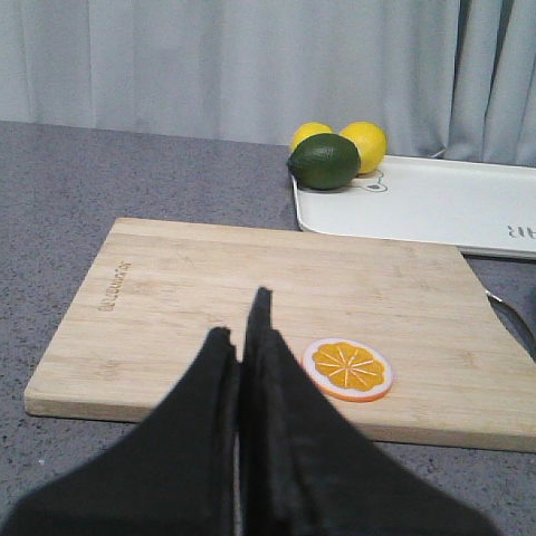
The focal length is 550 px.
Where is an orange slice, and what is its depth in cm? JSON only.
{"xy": [346, 369], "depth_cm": 35.3}
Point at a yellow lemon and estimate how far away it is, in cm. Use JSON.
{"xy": [369, 139], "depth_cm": 70.3}
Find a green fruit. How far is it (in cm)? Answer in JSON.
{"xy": [324, 162], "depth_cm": 63.8}
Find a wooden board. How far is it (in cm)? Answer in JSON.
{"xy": [163, 281], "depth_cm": 43.5}
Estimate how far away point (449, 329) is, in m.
0.41
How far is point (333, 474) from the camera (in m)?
0.07
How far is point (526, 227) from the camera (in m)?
0.62
